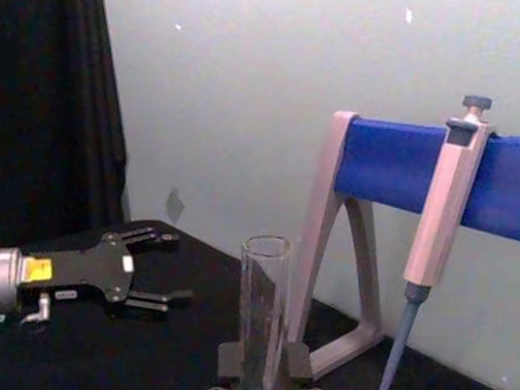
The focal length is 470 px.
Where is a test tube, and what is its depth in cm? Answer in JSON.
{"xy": [266, 271], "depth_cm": 13.1}
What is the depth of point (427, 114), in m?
0.475
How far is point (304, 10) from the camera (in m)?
0.570
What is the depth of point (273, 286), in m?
0.133
